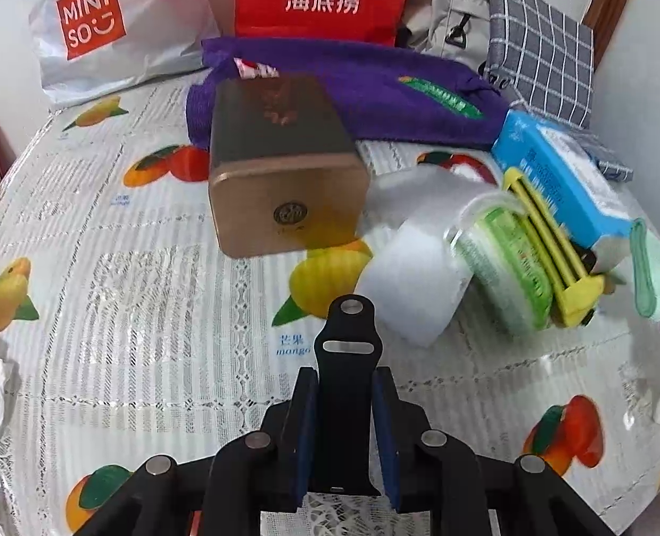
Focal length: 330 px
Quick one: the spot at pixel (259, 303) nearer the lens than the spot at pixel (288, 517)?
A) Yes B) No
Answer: B
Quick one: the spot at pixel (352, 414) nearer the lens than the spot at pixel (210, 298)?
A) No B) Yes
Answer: B
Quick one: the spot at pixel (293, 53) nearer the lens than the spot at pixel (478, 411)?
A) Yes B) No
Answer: B
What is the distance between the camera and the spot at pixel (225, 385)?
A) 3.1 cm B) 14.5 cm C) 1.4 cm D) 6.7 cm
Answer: B
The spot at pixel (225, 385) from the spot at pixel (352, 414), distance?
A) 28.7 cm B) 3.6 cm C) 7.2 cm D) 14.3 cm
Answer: C
